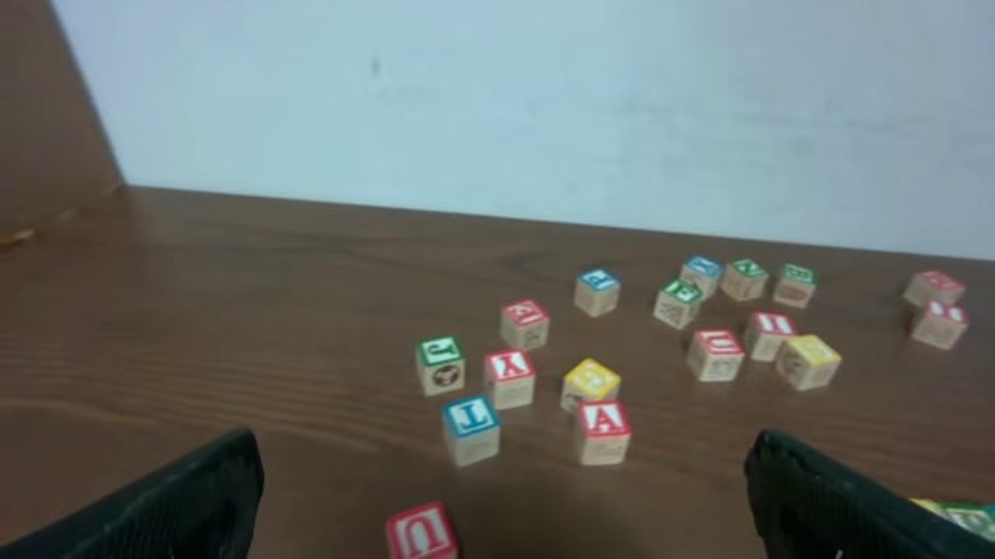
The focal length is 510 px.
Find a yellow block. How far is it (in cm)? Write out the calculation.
Pixel: (593, 378)
Edges: (576, 367), (610, 391)
Span in the image = √((610 − 576)² + (391 − 367)²) = 42 px
Actual span ≈ 3.0 cm
Distance = focal length × actual span / span in the image = 510 × 3.0 / 42 = 36.4 cm
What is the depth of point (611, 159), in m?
0.577
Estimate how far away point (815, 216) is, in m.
0.591
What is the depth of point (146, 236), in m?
0.556
